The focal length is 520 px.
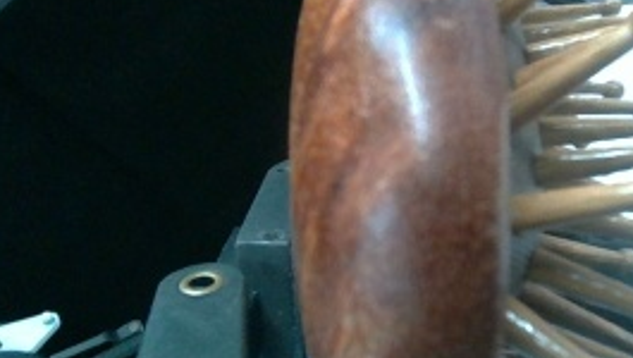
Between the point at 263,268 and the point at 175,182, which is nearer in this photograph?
the point at 263,268

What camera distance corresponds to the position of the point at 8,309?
1.12 meters

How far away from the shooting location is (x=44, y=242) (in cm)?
112.2

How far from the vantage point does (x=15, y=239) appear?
1.09m

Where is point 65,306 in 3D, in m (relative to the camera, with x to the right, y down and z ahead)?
(-0.536, 0.275, 1.172)

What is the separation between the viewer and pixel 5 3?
94.3 cm

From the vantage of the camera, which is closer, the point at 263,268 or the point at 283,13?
the point at 263,268

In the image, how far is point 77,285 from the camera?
117.7 centimetres

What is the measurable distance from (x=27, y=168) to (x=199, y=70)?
1.273ft

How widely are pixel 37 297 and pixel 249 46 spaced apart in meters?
0.70

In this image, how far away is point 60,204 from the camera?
1.12 m

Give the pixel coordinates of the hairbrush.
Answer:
(409, 182)

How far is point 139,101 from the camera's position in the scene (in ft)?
3.69

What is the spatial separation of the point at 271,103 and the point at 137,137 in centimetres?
30.6

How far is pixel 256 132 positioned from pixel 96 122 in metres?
0.34

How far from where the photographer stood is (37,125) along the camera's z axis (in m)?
1.05

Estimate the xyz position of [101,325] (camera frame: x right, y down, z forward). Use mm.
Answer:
(-478, 329, 1214)

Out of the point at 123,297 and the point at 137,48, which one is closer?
the point at 137,48
